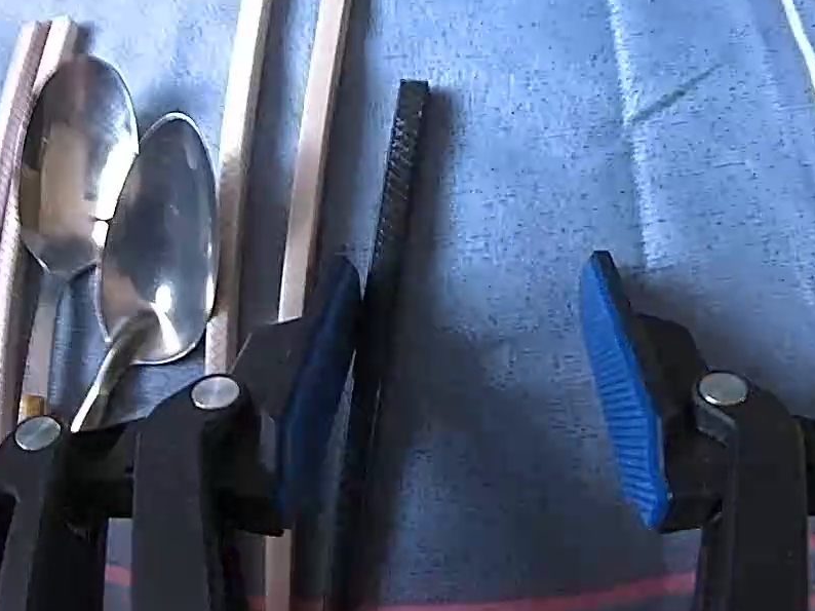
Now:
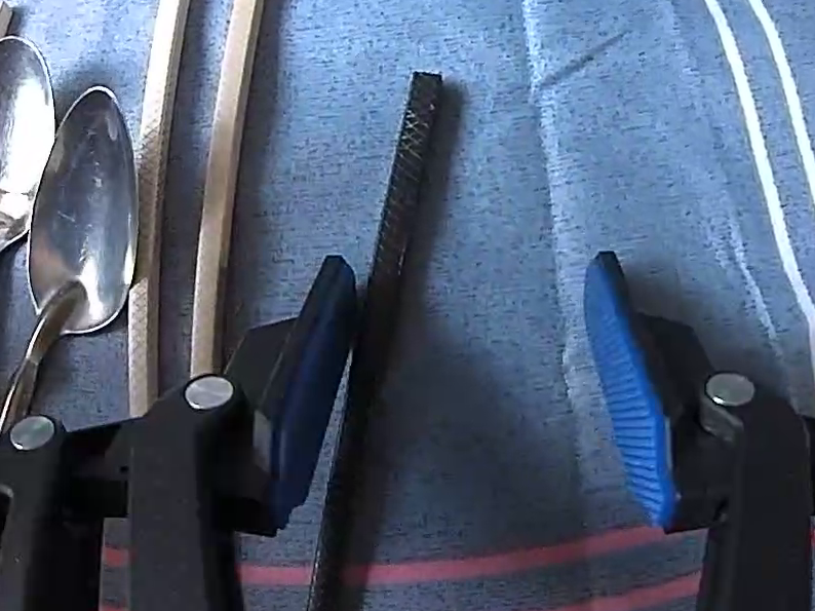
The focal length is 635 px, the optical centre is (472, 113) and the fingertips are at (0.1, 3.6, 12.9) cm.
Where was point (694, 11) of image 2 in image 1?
[783, 45]
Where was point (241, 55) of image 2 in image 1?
[326, 83]
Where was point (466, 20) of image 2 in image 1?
[557, 50]
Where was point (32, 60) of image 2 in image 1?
[118, 84]
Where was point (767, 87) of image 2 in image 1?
out of view
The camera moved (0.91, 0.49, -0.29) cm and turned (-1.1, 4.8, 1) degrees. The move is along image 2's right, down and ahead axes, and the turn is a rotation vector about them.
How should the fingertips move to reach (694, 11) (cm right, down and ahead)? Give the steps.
In image 1: (783, 45)
Lens distortion: too large to triangulate
Estimated depth ≈ 16.5 cm
Right of the camera ≈ 6.1 cm
Down from the camera ≈ -2.8 cm
From the fingertips = (right, down, depth) - fingertips = (6.1, -2.8, 16.5) - (0.1, 3.6, 12.9) = (6.0, -6.4, 3.6) cm
Would closing now pinch that exact spot? no
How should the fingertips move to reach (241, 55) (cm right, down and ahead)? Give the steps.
In image 1: (326, 83)
Lens distortion: too large to triangulate
Estimated depth ≈ 15.0 cm
Right of the camera ≈ -5.7 cm
Down from the camera ≈ -1.4 cm
From the fingertips = (right, down, depth) - fingertips = (-5.7, -1.4, 15.0) - (0.1, 3.6, 12.9) = (-5.8, -5.0, 2.1) cm
Would closing now pinch that exact spot? no
